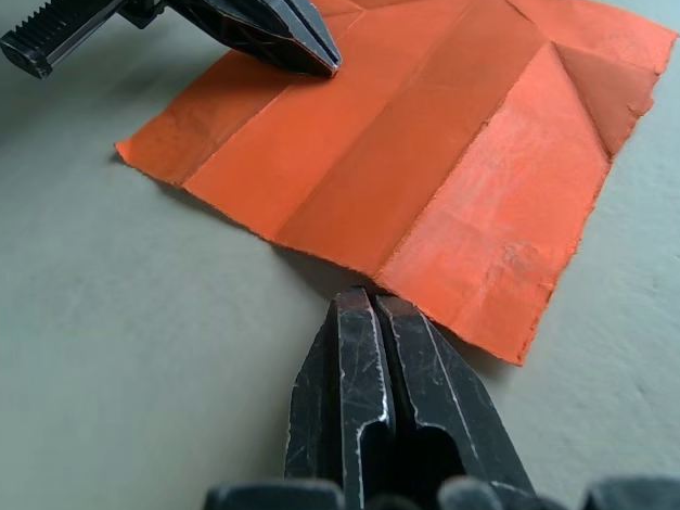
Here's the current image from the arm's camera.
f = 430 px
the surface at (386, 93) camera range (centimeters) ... 14
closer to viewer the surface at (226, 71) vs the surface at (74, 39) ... surface at (74, 39)
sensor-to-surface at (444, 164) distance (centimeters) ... 12
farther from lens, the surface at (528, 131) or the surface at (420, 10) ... surface at (420, 10)
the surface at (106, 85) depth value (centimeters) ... 16
